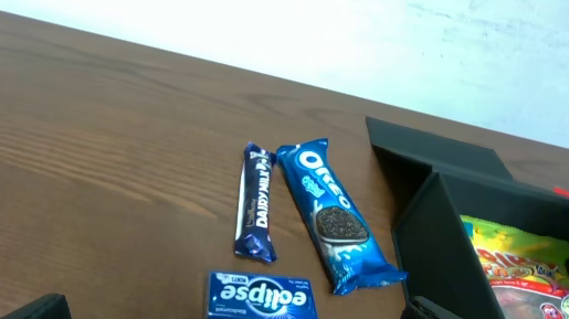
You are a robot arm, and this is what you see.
<question>Left or right of the gripper: the blue Eclipse box at [263, 304]?</question>
<answer>right</answer>
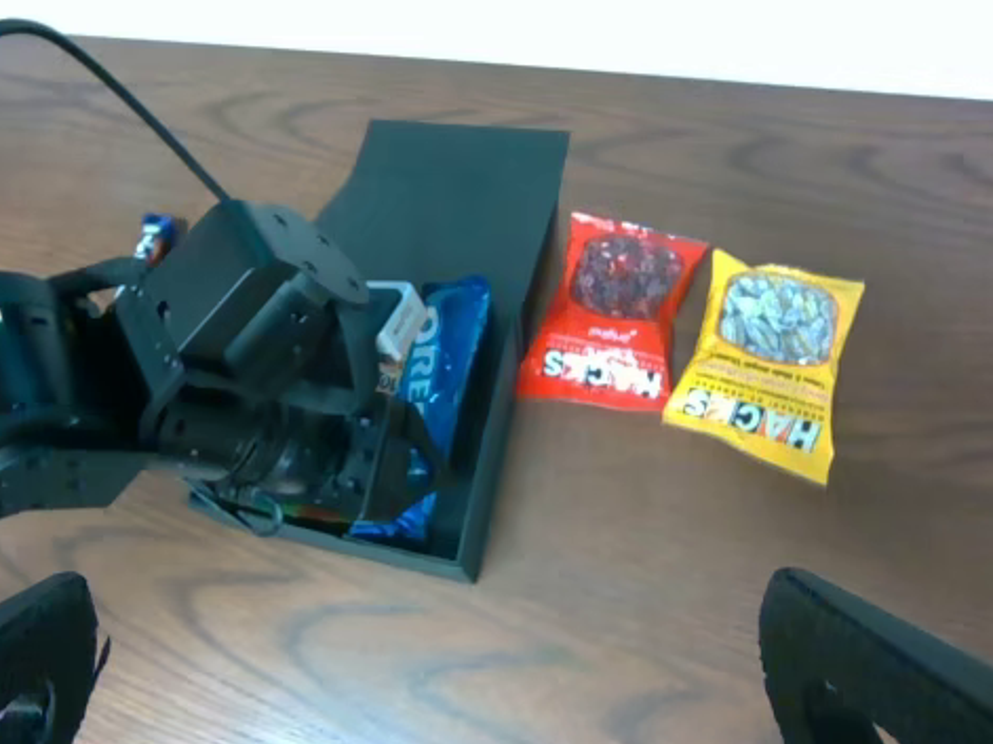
<question>Left or right of the gripper: the red packet at [595, 363]?</question>
<answer>right</answer>
